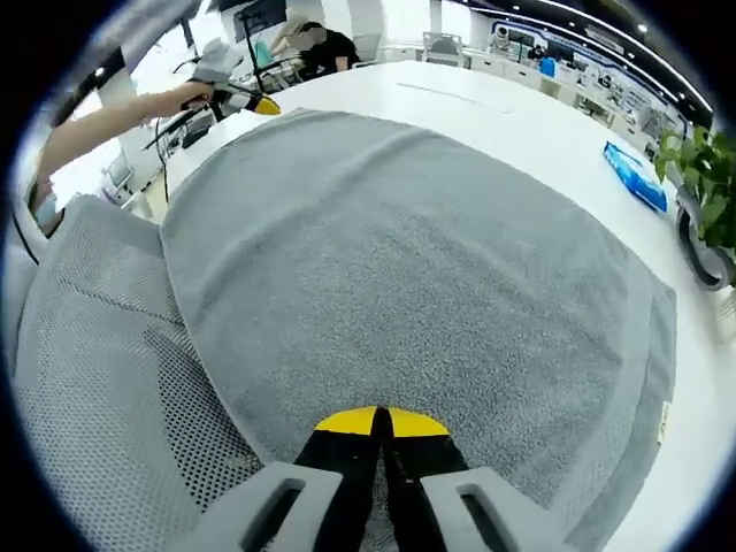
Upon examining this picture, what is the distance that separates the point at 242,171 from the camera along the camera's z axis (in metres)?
0.266

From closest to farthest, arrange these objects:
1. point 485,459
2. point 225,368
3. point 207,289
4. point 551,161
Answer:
point 485,459 → point 225,368 → point 207,289 → point 551,161

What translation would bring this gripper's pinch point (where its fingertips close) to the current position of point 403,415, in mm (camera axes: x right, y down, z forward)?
(0, -2, -32)

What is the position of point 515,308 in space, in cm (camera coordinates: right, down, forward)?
(8.9, 1.0, 13.7)

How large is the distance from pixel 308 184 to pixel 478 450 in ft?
0.848

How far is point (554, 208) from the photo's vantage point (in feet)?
0.597

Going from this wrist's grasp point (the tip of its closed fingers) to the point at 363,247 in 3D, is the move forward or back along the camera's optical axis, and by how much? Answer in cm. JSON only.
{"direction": "forward", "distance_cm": 4.5}

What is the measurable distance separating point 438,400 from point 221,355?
144mm

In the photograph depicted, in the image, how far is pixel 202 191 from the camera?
263 mm

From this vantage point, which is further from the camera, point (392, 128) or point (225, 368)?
point (392, 128)

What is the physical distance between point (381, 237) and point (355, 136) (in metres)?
0.195

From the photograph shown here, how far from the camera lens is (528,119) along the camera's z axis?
321 mm

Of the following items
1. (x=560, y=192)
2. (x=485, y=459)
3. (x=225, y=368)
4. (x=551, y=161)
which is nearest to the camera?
(x=485, y=459)

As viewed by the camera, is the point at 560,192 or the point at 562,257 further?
the point at 560,192

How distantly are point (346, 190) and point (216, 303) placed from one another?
15.1 cm

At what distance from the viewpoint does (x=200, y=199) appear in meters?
0.251

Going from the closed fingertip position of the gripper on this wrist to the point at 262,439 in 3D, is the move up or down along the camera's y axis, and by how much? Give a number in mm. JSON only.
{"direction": "down", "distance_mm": 31}

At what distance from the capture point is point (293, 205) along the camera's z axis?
0.207 meters

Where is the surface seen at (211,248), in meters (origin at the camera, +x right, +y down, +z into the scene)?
(-0.163, -0.043, 0.196)

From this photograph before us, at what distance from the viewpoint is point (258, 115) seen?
1.425 feet

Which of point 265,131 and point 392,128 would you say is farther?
point 265,131

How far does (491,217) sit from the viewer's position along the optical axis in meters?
0.178

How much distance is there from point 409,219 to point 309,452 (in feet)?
0.551

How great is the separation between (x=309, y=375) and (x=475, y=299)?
0.361 ft

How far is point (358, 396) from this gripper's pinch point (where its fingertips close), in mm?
22

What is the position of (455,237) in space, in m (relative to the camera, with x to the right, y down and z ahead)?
(0.059, -0.041, 0.170)

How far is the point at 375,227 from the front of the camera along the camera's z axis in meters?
0.181
